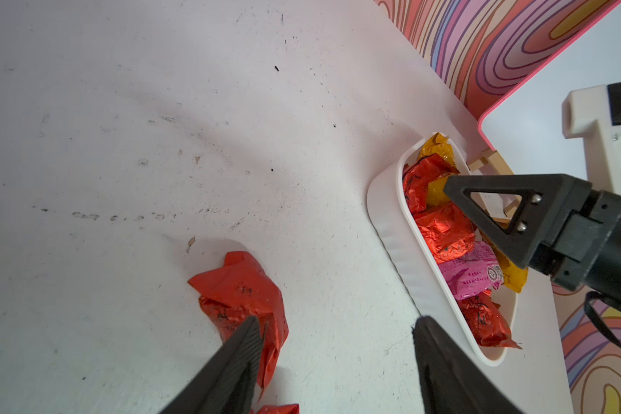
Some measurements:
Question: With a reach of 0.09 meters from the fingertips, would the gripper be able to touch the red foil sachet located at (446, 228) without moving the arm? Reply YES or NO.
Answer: NO.

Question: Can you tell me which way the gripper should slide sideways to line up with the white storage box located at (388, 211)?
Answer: Right.

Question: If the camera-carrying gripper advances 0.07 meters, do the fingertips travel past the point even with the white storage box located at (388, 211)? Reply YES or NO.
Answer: NO.

